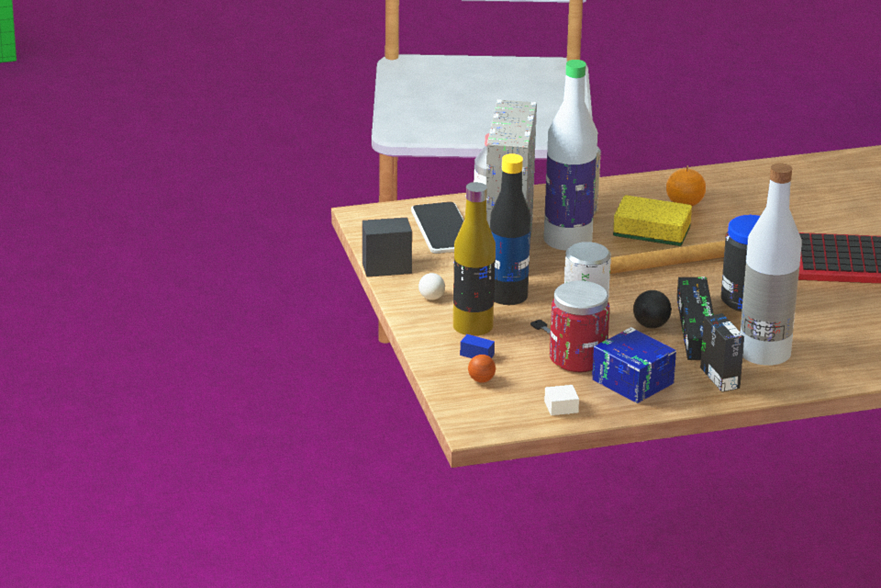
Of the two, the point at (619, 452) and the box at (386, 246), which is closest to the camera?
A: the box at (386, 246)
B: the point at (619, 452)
A
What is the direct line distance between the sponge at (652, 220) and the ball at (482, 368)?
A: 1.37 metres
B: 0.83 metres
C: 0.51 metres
C
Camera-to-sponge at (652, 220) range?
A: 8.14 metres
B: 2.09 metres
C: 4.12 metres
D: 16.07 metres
C
